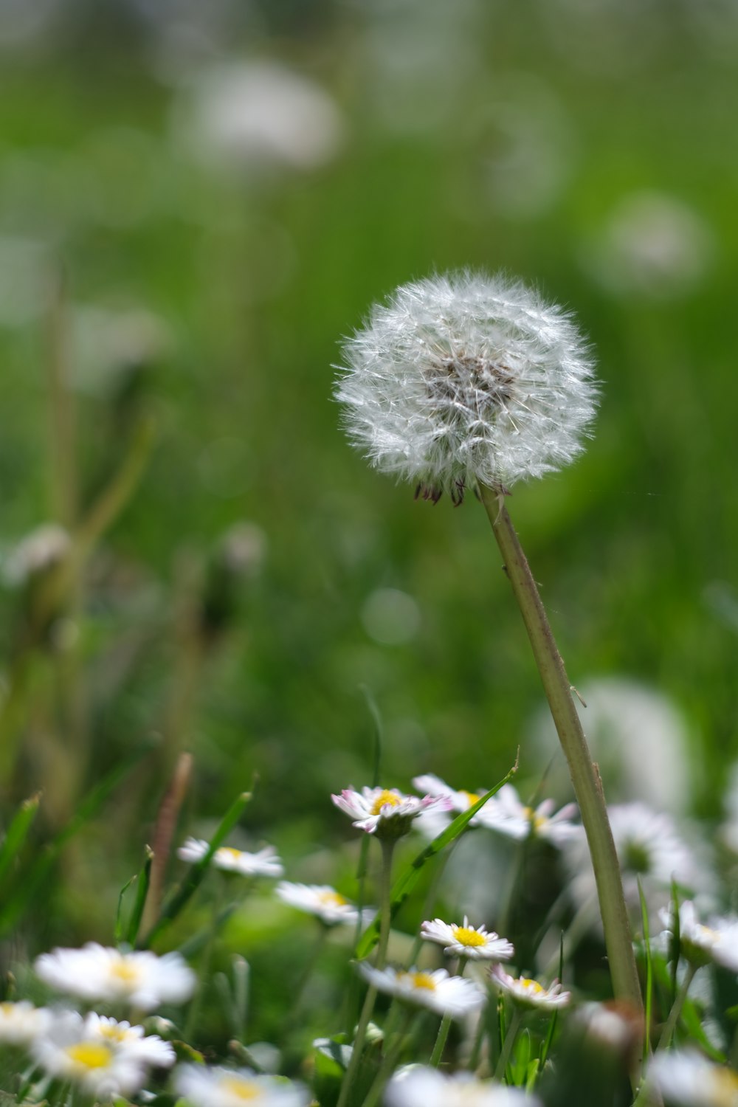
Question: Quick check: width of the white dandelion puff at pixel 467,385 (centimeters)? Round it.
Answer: 4 cm

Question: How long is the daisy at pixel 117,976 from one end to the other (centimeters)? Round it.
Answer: 2 cm

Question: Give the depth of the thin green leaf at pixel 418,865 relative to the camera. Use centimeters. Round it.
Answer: 30 cm

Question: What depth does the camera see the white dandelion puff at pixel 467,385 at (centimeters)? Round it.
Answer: 30 cm

